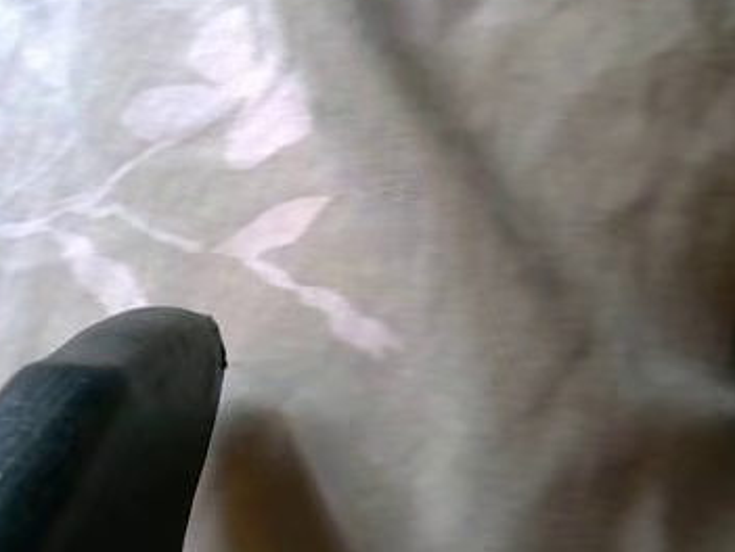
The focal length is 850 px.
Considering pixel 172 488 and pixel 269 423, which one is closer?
pixel 172 488

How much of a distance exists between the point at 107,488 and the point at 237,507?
4.0cm

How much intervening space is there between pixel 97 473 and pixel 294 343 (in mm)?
49

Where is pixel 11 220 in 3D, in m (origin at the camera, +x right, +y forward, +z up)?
(-0.058, 0.149, 0.009)

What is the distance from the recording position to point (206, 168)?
0.448 ft

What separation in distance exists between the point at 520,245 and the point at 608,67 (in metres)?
0.03

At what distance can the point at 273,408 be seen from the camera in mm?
112

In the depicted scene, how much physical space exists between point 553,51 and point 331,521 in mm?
72

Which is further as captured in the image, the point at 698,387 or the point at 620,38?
the point at 620,38

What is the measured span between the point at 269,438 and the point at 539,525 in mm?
38

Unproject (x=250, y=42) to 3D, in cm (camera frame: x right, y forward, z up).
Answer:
(-1.8, 13.9, 3.6)

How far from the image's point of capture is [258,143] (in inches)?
5.26

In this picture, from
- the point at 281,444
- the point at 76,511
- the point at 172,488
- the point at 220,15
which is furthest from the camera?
the point at 220,15

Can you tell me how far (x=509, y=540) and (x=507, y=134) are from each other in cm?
5.6

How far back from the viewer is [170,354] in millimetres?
87

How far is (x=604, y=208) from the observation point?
0.11m

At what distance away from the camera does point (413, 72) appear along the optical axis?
0.417 feet

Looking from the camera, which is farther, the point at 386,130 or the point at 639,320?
the point at 386,130

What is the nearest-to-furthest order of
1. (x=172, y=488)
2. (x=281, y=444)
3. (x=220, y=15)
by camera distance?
(x=172, y=488) < (x=281, y=444) < (x=220, y=15)

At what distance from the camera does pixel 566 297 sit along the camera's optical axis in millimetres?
104

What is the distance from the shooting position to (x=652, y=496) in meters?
0.09

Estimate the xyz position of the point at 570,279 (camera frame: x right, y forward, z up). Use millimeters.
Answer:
(26, 105, 0)

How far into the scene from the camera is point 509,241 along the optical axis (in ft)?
0.36
